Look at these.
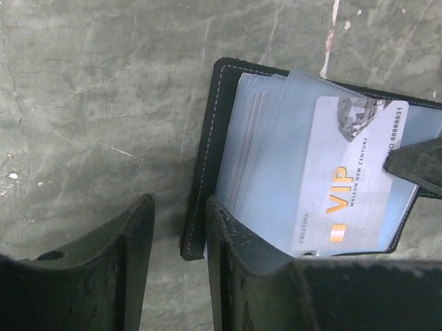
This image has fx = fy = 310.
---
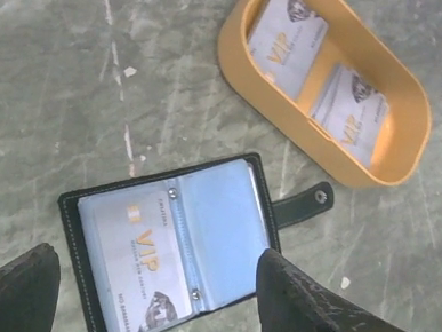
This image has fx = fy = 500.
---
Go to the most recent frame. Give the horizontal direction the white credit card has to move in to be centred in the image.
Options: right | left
right
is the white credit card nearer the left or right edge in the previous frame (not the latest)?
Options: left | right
right
